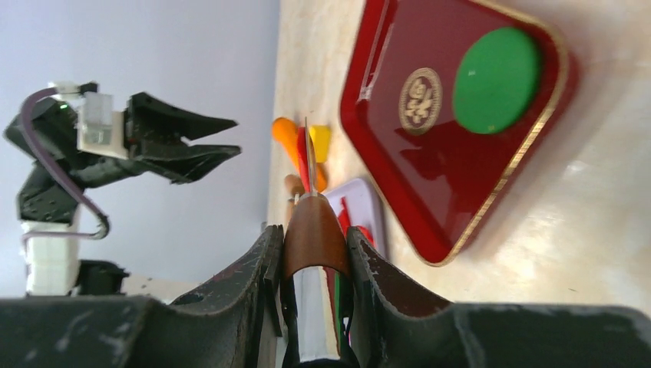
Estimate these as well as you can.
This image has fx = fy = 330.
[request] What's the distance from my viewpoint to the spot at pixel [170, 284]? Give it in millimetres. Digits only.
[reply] 660
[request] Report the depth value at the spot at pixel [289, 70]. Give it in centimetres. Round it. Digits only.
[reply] 72
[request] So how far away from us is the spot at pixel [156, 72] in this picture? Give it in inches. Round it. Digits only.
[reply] 31
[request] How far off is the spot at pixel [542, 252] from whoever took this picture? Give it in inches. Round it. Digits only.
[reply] 7
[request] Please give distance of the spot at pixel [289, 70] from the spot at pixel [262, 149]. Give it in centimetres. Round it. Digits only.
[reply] 29
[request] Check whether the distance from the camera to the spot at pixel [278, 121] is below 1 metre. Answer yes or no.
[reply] Yes
